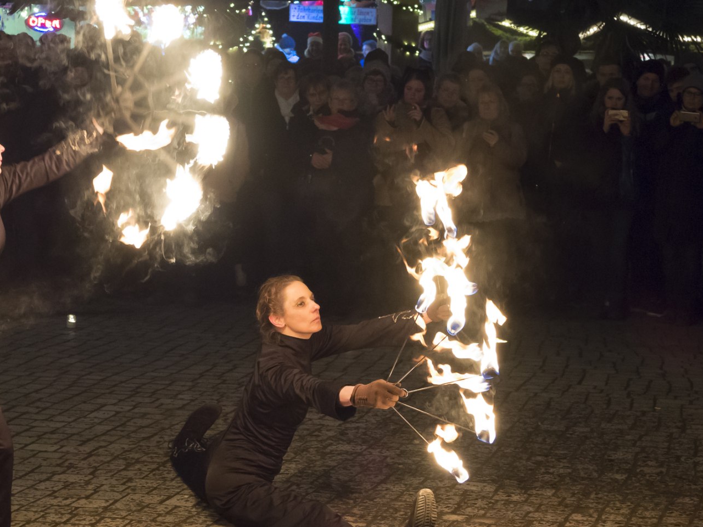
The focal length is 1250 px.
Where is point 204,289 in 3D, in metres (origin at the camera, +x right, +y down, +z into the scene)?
(-1.37, 0.24, 11.67)

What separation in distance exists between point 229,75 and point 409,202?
2.18 m

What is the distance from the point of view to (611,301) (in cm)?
1072

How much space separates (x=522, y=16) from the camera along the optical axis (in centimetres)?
1555

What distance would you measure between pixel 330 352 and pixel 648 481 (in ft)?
5.78

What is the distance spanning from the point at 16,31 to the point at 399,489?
27551mm

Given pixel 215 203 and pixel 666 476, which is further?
pixel 215 203

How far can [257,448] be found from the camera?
5.08 metres

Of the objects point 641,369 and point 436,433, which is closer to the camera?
point 436,433

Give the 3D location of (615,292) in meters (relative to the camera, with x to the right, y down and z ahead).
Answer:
(2.23, 0.24, 10.71)

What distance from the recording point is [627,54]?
14.5 m

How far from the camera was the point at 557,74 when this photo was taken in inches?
430

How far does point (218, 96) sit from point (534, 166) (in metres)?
2.78

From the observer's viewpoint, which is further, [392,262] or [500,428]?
[392,262]

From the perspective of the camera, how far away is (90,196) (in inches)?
440

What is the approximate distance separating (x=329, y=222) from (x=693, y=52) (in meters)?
4.88

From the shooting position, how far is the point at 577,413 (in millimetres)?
7328

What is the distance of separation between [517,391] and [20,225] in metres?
5.41

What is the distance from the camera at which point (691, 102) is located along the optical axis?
1035 cm

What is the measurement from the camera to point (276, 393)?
4.95 metres

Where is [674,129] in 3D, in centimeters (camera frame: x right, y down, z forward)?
(266, -111, 1047)

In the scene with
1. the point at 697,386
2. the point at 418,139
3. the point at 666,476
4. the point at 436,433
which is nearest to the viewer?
the point at 436,433

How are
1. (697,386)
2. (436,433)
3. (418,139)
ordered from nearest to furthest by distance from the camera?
(436,433)
(697,386)
(418,139)
